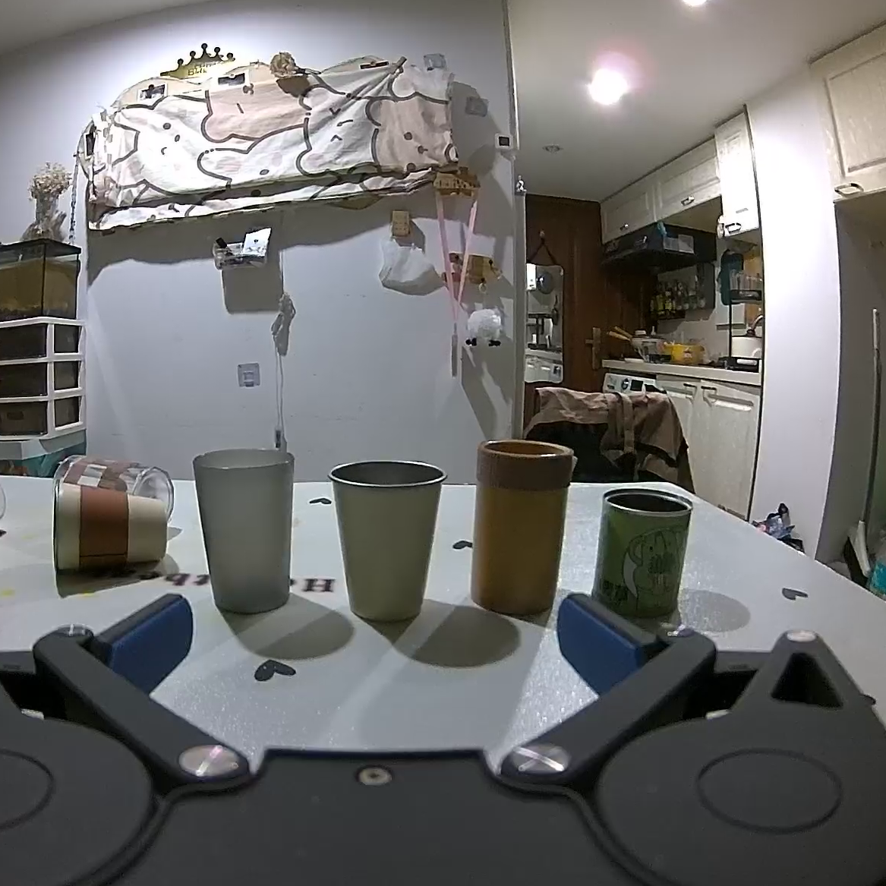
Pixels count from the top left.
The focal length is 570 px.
Can I get the width of the grey cup at pixel (243, 488)? Around 6.4cm.
Longest side of the grey cup at pixel (243, 488) — how long? Around 12.4cm.
Checking: how far is the green can at pixel (643, 526) from my camera right now? Around 36.9cm.
Find the real distance, not the image one, between the grey cup at pixel (243, 488) and the green can at pixel (643, 526). Around 28.1cm.
